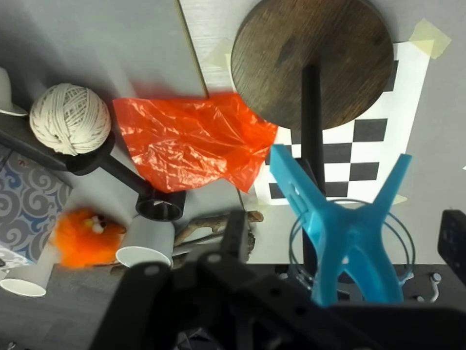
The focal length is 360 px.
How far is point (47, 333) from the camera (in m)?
3.884
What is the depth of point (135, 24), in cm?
36.1
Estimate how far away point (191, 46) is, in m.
0.381
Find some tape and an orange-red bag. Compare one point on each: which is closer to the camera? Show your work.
Tape: at (428, 38), depth ≈ 35.8 cm
Orange-red bag: at (198, 140), depth ≈ 45.1 cm
Compare the depths: 35.8 < 45.1
Closer: tape
